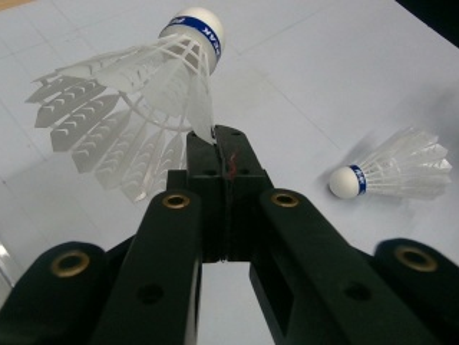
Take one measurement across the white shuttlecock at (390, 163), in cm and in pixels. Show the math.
Real size ≈ 4.6 cm
Endpoints: (390, 138), (390, 194)
Apparent size = 194 - 138 = 56 px
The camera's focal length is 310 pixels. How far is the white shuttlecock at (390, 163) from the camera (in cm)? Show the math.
Depth = focal length · real size / apparent size = 310 · 4.6 / 56 = 25.5 cm
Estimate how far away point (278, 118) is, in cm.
29.0
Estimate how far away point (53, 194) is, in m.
0.21
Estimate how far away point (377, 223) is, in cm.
26.2
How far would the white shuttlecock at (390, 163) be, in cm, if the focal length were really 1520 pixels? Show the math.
Depth = focal length · real size / apparent size = 1520 · 4.6 / 56 = 124.9 cm
